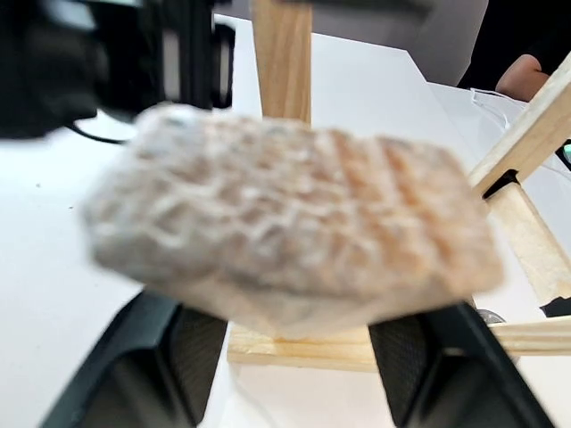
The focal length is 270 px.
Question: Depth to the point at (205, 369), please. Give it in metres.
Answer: It's 0.072 metres away.

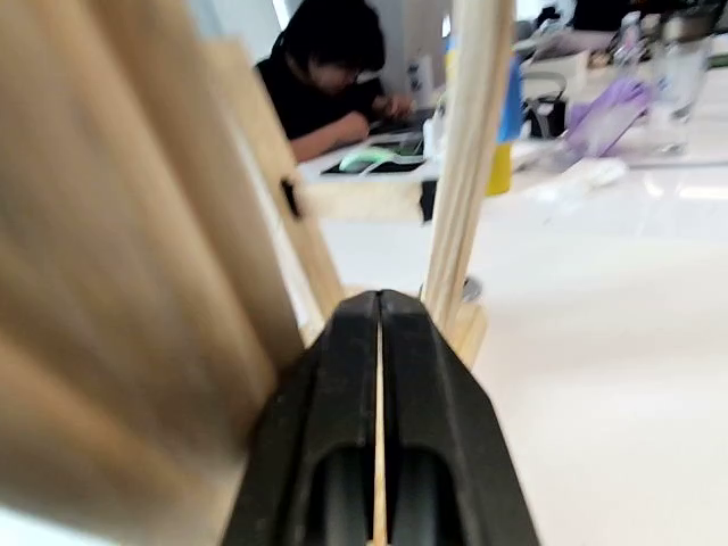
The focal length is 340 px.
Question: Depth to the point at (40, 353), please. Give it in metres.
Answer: It's 0.065 metres away.

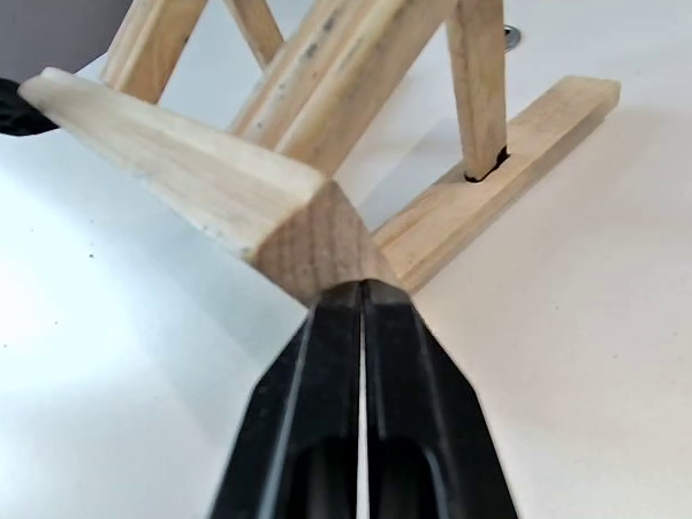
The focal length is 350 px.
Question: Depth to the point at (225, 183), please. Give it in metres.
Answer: It's 0.098 metres away.

